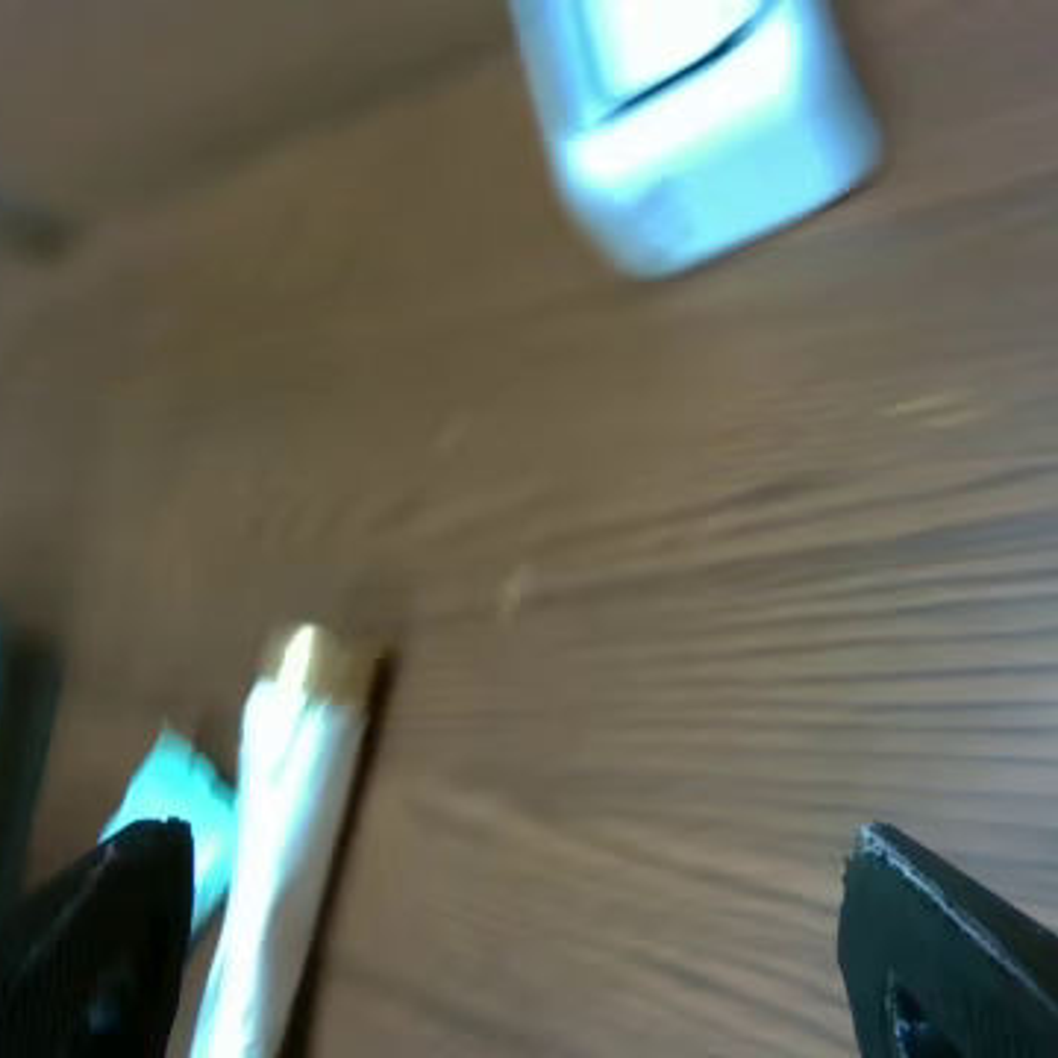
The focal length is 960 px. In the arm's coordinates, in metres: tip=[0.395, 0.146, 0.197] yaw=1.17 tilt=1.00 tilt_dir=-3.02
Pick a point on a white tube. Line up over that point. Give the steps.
White tube: at (301, 724)
Going straight down, the gripper lands at: (997, 901)
Error right in the picture ≈ -0.243 m
Error up in the picture ≈ 0.068 m
Picture right, in the arm's axes = (cos(yaw), sin(yaw)) = (cos(1.17), sin(1.17)) = (0.390, 0.921)
Picture up, in the arm's axes = (-sin(yaw), cos(yaw)) = (-0.921, 0.390)
Move = error right × picture right + error up × picture up = -0.243 × (0.390, 0.921) + 0.068 × (-0.921, 0.390) = (-0.157, -0.197) m
New position = tip + move = (0.395, 0.146) + (-0.157, -0.197) = (0.238, -0.051) m
Length of the move = √((-0.157)² + (-0.197)²) = 0.252 m
Lined up before moving (within 0.02 m)? 0.252 ≥ 0.02, so no
